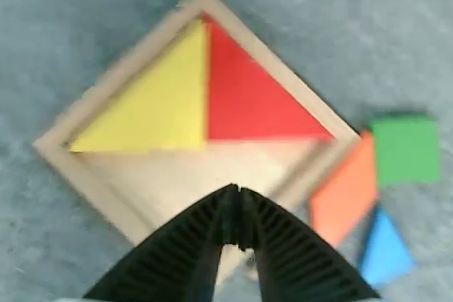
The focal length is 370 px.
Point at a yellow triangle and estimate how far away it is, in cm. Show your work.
Position in the image: (159, 113)
Opposite edges: (133, 82), (197, 148)
Size in pixels = √((197 − 133)² + (148 − 82)²) = 92 px
Real size ≈ 4.8 cm
Distance = focal length × real size / size in pixels = 370 × 4.8 / 92 = 19.3 cm
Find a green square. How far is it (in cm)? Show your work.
Position in the image: (406, 140)
Opposite edges: (403, 116), (409, 182)
Size in pixels = √((409 − 403)² + (182 − 116)²) = 66 px
Real size ≈ 3.5 cm
Distance = focal length × real size / size in pixels = 370 × 3.5 / 66 = 19.6 cm
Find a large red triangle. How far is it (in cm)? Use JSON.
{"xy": [249, 107], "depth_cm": 19.6}
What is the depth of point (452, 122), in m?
0.211
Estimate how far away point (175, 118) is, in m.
0.193
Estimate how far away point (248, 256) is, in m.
0.201
